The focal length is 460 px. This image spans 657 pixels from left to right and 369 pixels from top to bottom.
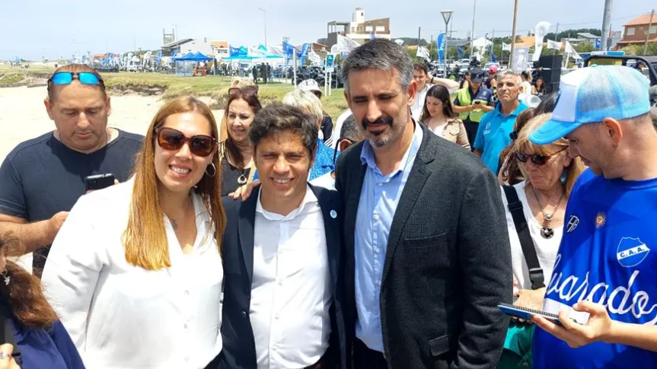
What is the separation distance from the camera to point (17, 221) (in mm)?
2439

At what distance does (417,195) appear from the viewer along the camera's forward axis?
2.06 metres

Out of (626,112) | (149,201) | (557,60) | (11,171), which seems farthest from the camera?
(557,60)

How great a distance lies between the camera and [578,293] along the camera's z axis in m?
1.71

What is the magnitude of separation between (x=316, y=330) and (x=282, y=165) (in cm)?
82

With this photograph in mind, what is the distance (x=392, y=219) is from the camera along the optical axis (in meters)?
2.12

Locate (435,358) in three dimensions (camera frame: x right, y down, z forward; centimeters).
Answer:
(50, 83, 217)

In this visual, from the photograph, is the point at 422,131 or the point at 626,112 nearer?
the point at 626,112

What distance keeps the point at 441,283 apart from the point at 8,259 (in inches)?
69.1

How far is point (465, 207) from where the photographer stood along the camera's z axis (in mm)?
1999

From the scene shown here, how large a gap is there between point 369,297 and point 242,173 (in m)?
1.90

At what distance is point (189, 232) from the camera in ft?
7.11

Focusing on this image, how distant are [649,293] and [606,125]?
1.92ft

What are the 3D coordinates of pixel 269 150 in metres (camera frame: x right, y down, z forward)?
(-0.28, -0.16, 2.17)

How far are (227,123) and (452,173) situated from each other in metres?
2.69

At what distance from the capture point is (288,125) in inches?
85.0

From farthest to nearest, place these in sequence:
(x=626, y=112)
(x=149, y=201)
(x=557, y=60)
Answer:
(x=557, y=60) → (x=149, y=201) → (x=626, y=112)

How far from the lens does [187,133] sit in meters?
2.08

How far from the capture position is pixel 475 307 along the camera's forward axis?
2.05m

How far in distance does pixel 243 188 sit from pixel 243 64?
2159 inches

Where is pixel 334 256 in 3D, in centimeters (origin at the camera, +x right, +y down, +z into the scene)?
(3, 36, 227)

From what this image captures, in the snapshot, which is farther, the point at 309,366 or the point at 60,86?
the point at 60,86

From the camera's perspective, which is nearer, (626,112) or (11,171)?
(626,112)
